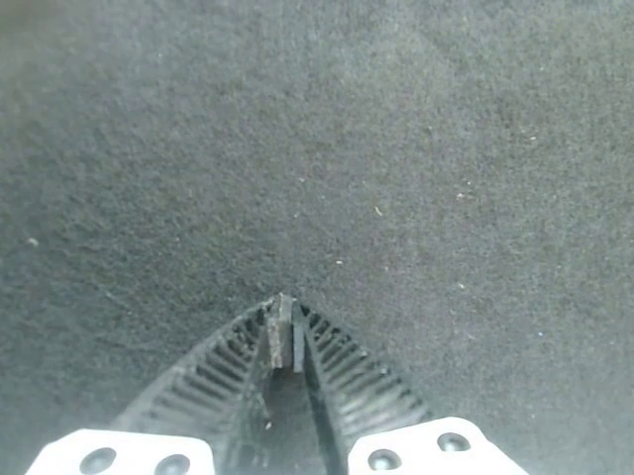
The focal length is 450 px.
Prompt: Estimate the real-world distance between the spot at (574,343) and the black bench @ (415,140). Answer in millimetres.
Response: about 82 mm

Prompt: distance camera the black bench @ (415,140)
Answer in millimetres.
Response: about 131 mm

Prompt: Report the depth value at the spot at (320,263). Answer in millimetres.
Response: about 130 mm

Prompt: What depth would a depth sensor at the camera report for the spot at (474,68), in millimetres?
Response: about 132 mm

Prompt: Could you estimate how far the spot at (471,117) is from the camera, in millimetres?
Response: about 133 mm

